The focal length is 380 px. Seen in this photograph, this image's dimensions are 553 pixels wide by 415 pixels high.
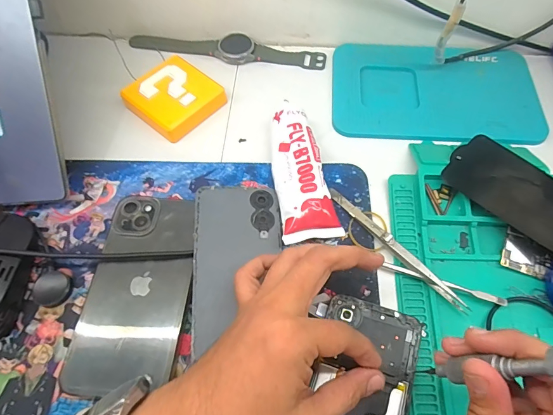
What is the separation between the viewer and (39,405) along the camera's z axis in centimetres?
28.3

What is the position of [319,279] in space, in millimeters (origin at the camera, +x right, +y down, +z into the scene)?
(28, 47, 243)

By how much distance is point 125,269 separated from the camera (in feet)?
1.046

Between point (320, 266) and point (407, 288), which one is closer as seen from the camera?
point (320, 266)

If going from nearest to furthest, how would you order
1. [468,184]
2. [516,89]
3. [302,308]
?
[302,308] < [468,184] < [516,89]

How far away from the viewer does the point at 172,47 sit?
458 millimetres

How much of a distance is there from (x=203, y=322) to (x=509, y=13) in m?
0.476

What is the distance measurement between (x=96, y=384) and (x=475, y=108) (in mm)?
434

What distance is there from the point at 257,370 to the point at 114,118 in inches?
12.85

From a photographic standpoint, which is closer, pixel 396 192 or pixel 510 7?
pixel 396 192

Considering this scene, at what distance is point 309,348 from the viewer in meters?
0.214

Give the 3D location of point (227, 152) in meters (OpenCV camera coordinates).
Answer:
(-0.050, -0.056, 0.392)

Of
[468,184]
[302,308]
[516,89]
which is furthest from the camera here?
[516,89]

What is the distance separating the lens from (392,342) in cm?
28.3

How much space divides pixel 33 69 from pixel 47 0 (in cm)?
16.4

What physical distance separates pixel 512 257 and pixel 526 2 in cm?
30.8

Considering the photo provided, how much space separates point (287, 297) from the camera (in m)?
0.232

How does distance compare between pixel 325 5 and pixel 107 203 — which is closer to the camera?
pixel 107 203

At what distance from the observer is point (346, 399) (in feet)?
0.784

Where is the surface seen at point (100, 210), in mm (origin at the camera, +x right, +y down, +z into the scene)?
(-161, 3, 361)

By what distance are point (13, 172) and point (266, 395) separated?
0.299 metres

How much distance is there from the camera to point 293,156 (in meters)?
0.347

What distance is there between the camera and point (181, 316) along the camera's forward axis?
302 millimetres
